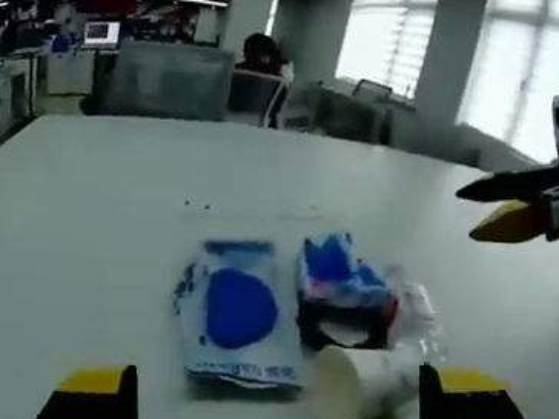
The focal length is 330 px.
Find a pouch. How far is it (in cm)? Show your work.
Position in the image: (234, 313)
Endpoints: (175, 313), (294, 313)
Size in pixels = 294 - 175 = 119 px
Actual size ≈ 12.3 cm
Depth = focal length * actual size / size in pixels = 330 * 12.3 / 119 = 34.1 cm
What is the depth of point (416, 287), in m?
0.358
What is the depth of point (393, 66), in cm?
347.2
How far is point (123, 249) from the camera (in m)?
0.381
